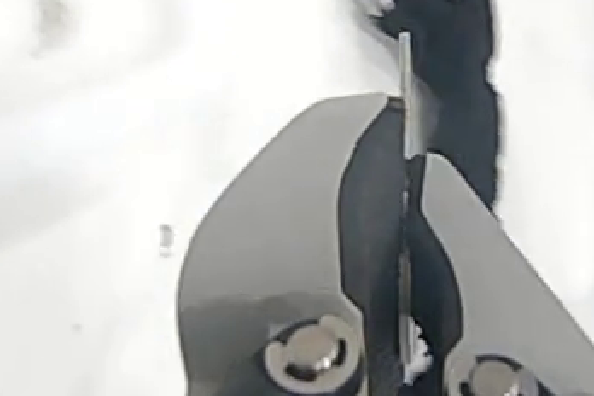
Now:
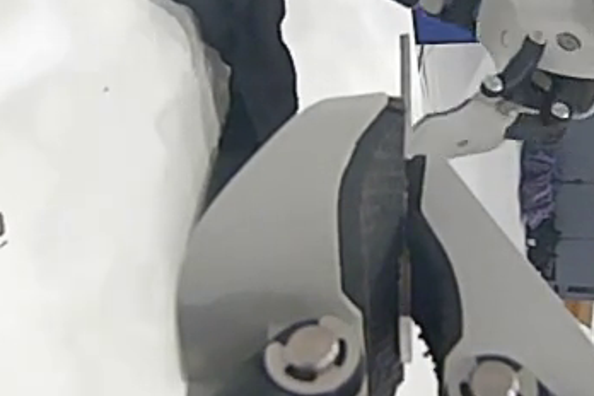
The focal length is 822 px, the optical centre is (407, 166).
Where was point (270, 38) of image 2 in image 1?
[475, 75]
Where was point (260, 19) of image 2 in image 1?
[467, 56]
